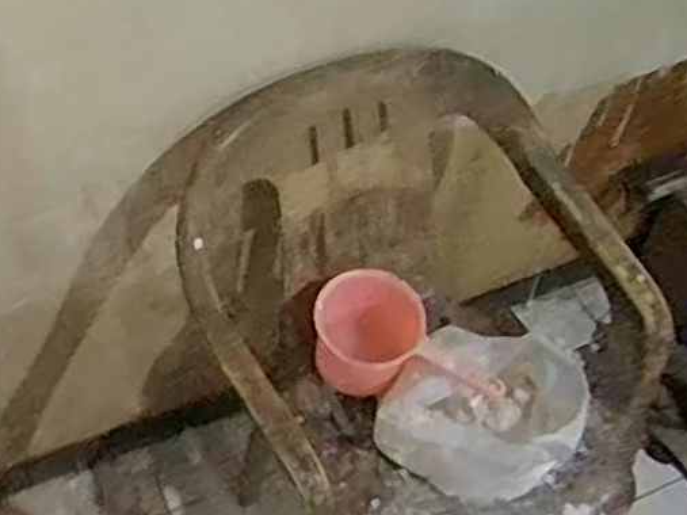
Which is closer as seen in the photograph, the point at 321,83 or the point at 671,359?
the point at 321,83

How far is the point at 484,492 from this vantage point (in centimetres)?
124.2

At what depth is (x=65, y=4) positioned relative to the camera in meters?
1.00

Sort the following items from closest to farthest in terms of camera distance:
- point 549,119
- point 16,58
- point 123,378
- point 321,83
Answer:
point 16,58 → point 321,83 → point 123,378 → point 549,119

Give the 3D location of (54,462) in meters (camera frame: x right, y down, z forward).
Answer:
(-0.505, 0.359, 1.658)

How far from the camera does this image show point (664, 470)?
1.85 meters

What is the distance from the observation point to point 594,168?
200.6cm

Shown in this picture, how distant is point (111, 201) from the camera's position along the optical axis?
124.0 centimetres

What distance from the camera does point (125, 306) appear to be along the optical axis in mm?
1520

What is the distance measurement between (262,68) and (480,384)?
501mm

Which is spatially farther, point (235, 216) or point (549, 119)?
point (549, 119)

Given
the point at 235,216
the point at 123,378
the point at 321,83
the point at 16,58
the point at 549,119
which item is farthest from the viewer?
the point at 549,119

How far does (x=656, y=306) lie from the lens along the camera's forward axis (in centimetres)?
125.9

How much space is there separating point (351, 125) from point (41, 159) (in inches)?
15.51

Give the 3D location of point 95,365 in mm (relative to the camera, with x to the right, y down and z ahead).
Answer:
(-411, 178, 1571)

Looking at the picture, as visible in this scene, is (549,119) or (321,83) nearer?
(321,83)

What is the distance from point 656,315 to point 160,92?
69.5 cm

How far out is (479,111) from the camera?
1.38m

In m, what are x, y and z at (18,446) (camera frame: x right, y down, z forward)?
(-0.549, 0.319, 1.598)

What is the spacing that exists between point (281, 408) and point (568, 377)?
44.8 cm

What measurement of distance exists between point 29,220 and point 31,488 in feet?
2.10

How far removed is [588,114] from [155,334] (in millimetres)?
812

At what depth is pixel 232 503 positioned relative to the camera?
66.30 inches
